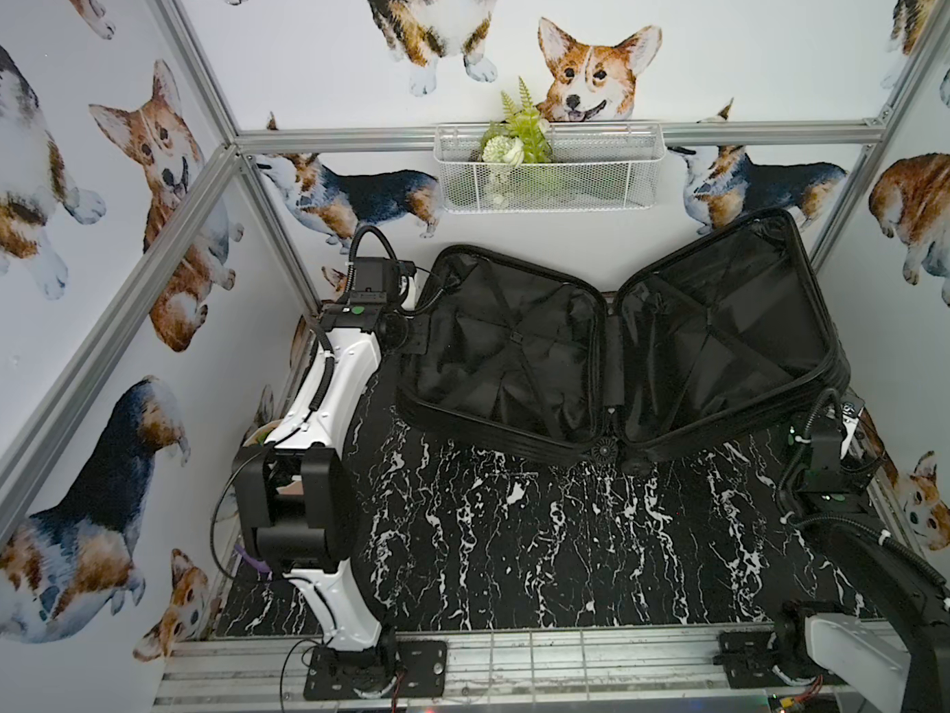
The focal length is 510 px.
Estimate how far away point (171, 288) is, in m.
0.781
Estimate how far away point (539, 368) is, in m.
1.069
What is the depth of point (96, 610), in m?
0.637
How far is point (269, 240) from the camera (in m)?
1.080
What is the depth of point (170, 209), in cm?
79.0
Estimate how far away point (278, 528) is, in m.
0.489
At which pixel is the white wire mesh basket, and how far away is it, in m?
(475, 177), 0.876 m
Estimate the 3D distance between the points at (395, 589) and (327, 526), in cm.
41.2
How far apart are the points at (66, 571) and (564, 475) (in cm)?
69.5
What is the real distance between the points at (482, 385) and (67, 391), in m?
0.572
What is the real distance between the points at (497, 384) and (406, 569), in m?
0.351
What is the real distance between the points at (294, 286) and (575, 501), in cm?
80.1
